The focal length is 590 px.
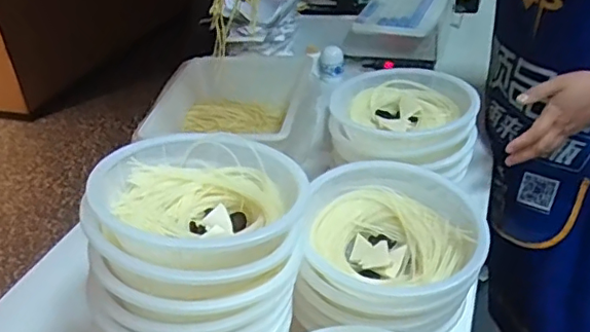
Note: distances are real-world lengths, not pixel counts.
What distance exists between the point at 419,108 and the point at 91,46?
179.6 centimetres

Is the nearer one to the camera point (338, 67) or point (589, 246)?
point (589, 246)

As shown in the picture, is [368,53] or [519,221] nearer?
[519,221]

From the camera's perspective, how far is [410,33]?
109.0cm

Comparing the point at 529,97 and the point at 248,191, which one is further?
the point at 529,97

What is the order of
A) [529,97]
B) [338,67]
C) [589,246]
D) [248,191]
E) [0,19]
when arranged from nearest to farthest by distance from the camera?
[248,191] < [529,97] < [589,246] < [338,67] < [0,19]

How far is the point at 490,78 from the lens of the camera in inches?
36.26

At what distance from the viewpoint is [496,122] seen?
0.917m

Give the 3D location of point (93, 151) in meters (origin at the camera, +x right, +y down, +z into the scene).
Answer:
(-0.927, -0.066, 2.663)

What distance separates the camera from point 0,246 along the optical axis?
2.227m

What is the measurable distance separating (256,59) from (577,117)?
586 millimetres

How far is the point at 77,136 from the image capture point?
2744mm

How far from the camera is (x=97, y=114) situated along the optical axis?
2793 mm

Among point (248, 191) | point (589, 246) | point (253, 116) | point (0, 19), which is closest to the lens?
point (248, 191)

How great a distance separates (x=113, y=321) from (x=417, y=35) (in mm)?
808

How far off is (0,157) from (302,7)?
79.14 inches

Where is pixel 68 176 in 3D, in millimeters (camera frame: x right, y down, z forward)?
(-988, 45, 2527)

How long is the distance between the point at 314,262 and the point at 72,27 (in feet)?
6.632

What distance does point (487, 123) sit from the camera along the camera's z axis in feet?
3.029

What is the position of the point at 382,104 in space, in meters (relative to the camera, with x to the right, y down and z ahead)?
(0.120, -0.084, 0.809)

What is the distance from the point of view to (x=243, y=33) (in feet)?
3.654

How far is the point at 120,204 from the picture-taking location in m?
0.518

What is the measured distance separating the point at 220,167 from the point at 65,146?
2336mm
